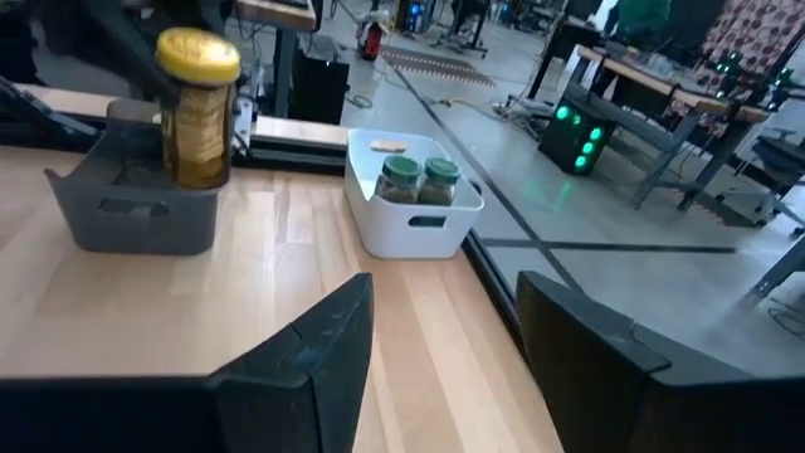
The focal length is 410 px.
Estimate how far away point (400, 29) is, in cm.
567.9
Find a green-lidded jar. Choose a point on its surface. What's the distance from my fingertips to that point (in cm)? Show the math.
Where the fingertips would meet: pixel (441, 298), depth ≈ 10.9 cm
Green-lidded jar: pixel (443, 171), depth ≈ 46.9 cm
Ahead = object depth - fingertip depth = 46.9 - 10.9 = 36.0 cm
Right of the fingertips ≈ 3.7 cm
Down from the fingertips ≈ -8.3 cm
Straight-line distance = √(ahead² + right² + down²) = √(36.0² + 3.7² + (-8.3)²) = 37.1 cm
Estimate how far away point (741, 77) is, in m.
3.036
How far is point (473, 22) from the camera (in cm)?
591.8
